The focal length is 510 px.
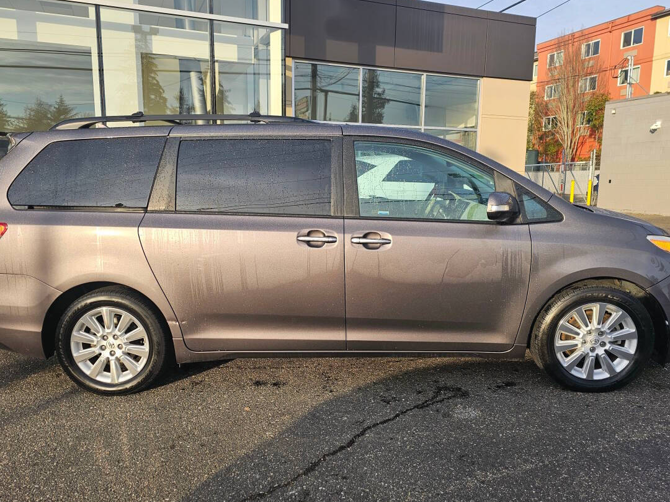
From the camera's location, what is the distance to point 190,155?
11.2ft

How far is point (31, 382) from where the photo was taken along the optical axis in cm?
367

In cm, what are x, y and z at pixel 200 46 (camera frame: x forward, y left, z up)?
(1016, 265, 402)

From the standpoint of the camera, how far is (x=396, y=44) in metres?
14.0

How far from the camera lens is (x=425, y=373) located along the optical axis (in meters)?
3.78

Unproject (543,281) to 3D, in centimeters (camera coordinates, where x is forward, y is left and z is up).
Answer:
(334, -135, -20)

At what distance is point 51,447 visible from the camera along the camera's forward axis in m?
2.75

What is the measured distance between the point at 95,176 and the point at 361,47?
1161 cm

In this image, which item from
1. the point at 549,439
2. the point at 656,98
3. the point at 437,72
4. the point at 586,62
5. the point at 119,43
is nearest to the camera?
the point at 549,439

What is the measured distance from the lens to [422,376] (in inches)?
146

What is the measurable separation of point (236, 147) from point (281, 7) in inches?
321

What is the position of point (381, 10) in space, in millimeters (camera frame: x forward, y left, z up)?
(13697, -1218, 6337)

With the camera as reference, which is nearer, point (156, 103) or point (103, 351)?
point (103, 351)

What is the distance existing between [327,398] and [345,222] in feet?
3.83

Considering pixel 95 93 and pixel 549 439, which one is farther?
pixel 95 93

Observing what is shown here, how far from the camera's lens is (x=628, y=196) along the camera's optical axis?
19800mm

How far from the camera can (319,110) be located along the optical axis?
13.7m

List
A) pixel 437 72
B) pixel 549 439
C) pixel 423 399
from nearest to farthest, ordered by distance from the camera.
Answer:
pixel 549 439
pixel 423 399
pixel 437 72

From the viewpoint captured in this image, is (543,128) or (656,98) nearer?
(656,98)

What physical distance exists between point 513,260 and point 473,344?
612 millimetres

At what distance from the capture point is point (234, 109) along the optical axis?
1093cm

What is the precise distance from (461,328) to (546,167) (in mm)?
31375

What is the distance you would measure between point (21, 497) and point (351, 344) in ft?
6.36
